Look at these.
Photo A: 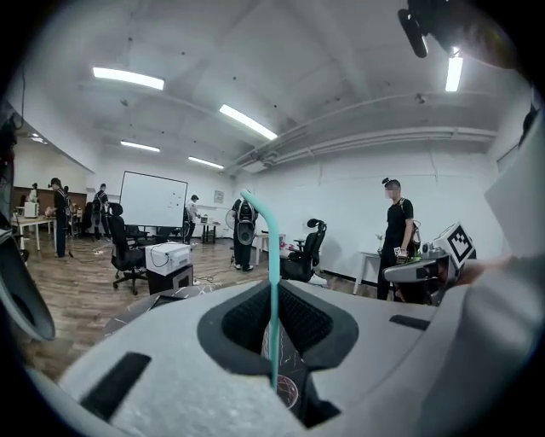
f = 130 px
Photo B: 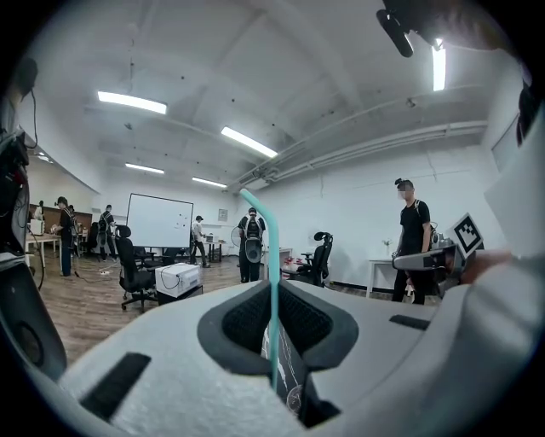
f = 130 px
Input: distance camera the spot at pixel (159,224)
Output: 188 centimeters
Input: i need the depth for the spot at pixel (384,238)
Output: 201 centimeters
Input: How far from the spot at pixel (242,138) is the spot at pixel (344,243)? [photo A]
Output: 390 centimeters
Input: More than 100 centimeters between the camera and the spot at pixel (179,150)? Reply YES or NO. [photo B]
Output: YES
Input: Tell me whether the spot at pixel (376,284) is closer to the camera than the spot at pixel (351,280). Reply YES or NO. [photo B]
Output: YES
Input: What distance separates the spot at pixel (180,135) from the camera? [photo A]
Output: 308 centimeters
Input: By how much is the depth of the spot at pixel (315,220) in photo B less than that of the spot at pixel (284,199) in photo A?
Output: 61 centimeters
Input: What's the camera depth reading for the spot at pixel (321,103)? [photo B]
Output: 211 centimeters
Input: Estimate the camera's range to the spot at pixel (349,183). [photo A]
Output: 255 centimeters
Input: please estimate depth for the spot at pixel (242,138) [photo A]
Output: 342 centimeters
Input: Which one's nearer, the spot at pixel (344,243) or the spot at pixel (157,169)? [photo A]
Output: the spot at pixel (344,243)
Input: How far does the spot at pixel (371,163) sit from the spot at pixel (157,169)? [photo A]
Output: 640 centimeters
